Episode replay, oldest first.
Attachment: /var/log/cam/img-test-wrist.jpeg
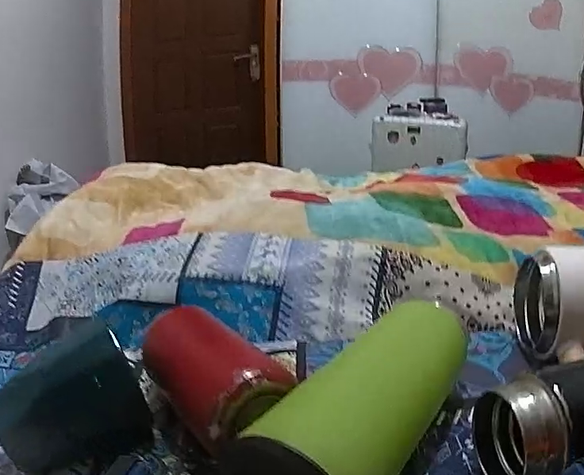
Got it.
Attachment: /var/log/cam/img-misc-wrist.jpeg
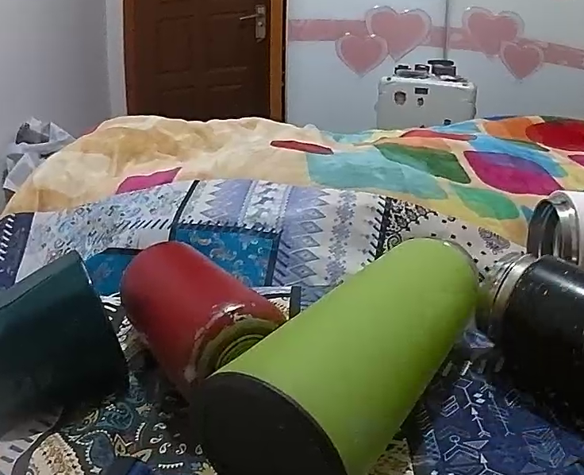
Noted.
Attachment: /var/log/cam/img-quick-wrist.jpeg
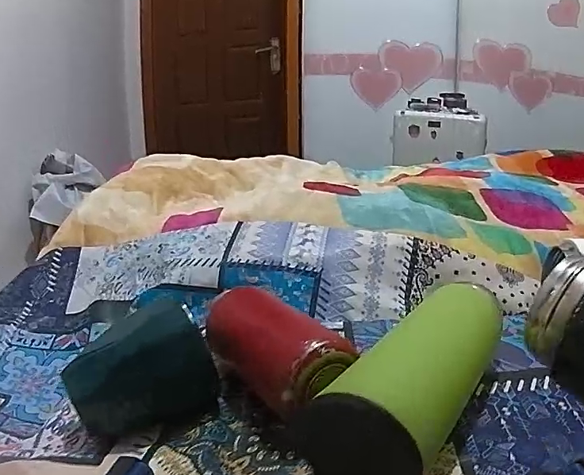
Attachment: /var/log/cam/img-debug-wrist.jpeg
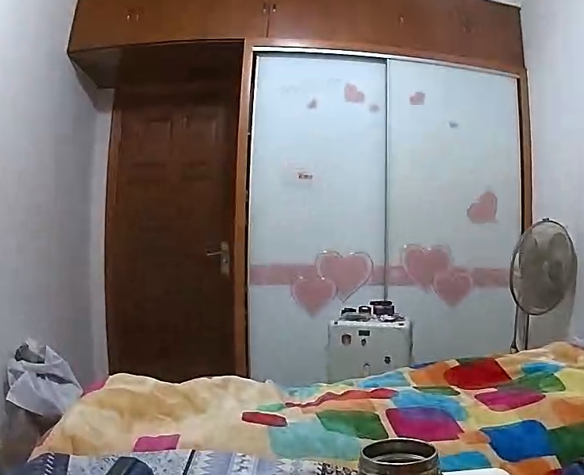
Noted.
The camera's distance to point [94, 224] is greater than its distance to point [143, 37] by 21.6 inches.
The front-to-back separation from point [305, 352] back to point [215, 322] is 22.6 inches.
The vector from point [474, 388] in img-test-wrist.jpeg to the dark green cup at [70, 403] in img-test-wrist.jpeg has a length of 9.6 inches.
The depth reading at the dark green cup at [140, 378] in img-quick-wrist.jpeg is 10.2 inches.
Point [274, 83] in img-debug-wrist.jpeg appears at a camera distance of 95.4 inches.
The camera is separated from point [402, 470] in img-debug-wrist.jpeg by 10.4 inches.
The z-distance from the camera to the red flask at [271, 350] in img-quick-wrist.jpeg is 10.5 inches.
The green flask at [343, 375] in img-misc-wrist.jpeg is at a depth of 6.0 inches.
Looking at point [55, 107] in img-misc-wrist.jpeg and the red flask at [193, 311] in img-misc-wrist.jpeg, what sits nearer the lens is the red flask at [193, 311] in img-misc-wrist.jpeg.
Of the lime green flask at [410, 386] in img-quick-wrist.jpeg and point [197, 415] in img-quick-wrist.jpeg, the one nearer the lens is the lime green flask at [410, 386] in img-quick-wrist.jpeg.
